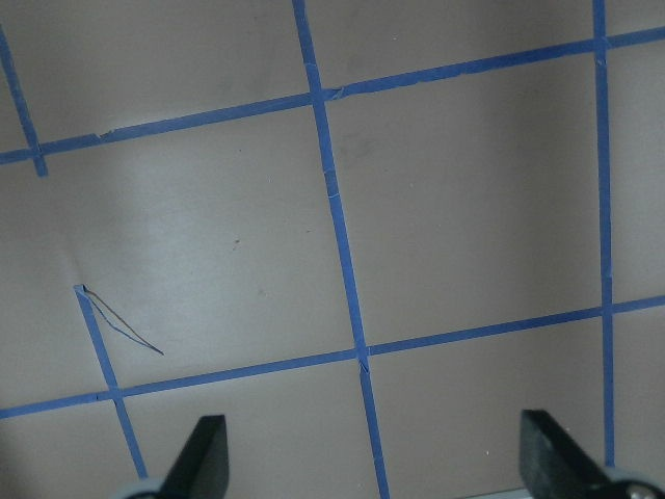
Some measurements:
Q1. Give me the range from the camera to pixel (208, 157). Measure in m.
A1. 0.417 meters.

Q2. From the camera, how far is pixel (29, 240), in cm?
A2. 43.3 centimeters.

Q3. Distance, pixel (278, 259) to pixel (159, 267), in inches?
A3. 4.3 inches.

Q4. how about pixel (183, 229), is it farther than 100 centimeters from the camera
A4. No.

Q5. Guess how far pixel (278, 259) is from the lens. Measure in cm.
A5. 44.3 centimeters.

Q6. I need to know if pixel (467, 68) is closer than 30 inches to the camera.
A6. Yes.

